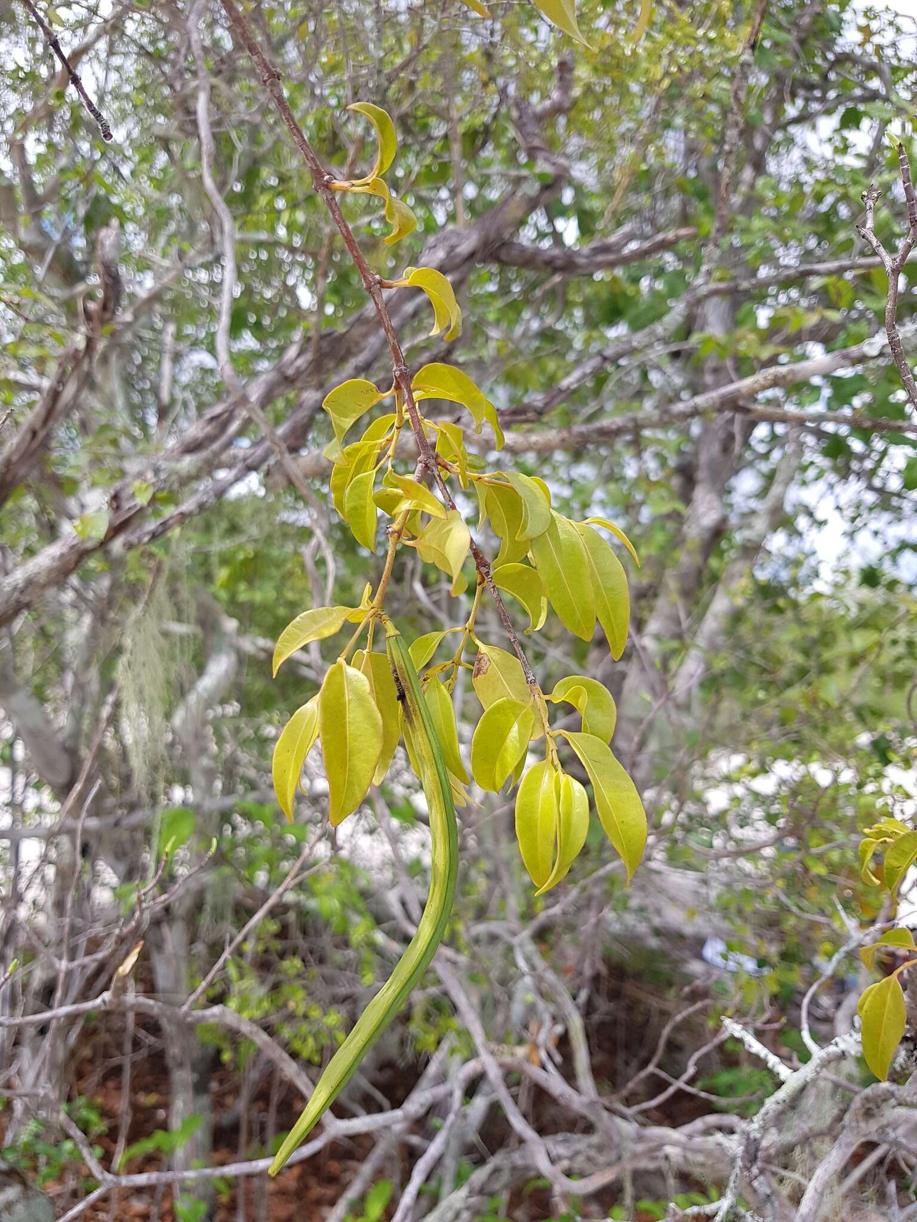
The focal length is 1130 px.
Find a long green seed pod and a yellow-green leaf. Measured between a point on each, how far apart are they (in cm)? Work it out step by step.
Long green seed pod: pixel (430, 912), depth ≈ 40.6 cm
Yellow-green leaf: pixel (347, 737), depth ≈ 42.4 cm
Offset across the image ≈ 6.9 cm
Depth offset = 42.4 - 40.6 = 1.8 cm
Distance = √(offset across the image² + depth offset²) = √(6.9² + 1.8²) = 7.1 cm
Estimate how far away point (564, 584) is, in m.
0.454
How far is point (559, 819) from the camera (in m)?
0.442
